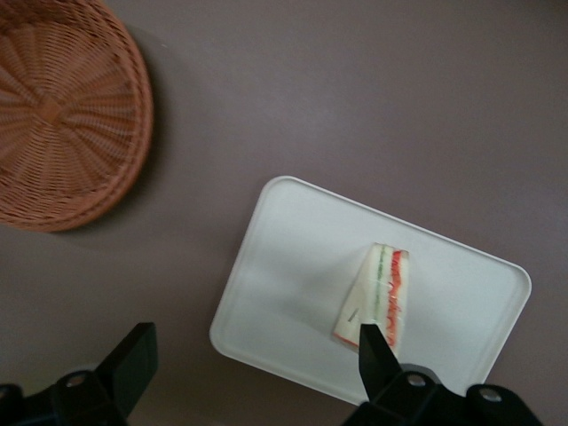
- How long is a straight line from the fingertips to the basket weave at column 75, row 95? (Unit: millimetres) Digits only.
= 426
